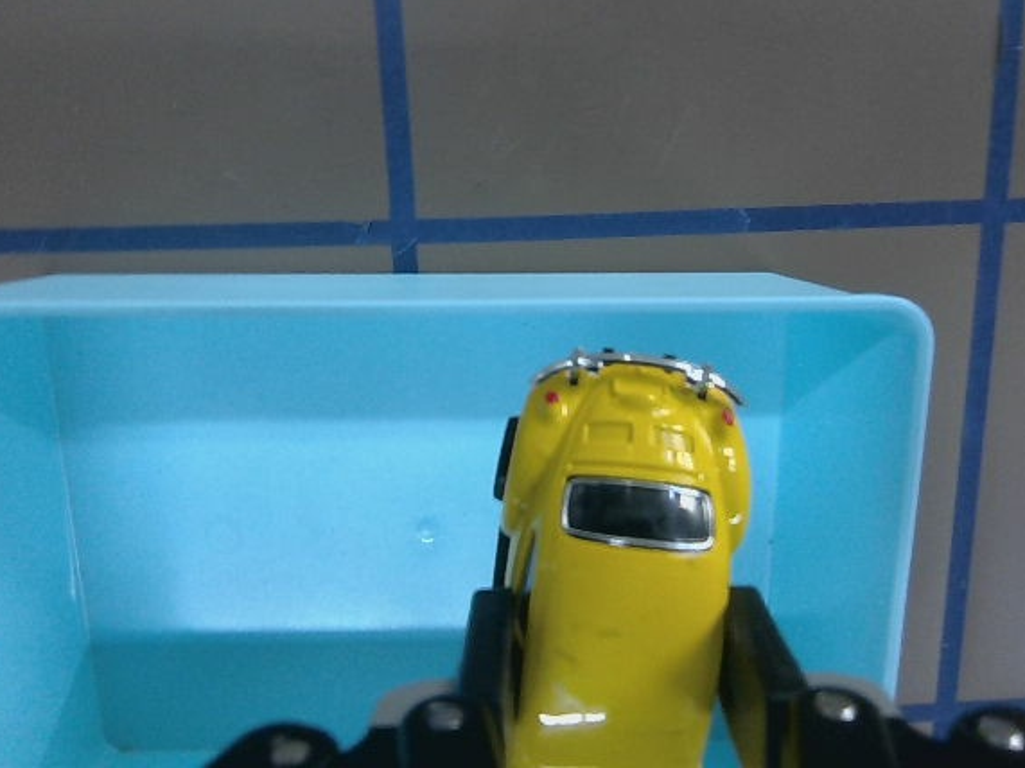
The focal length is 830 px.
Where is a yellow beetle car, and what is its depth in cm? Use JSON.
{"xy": [627, 488], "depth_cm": 14.0}
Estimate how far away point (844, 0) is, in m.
0.317
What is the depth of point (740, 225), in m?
0.335
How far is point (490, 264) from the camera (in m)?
0.334
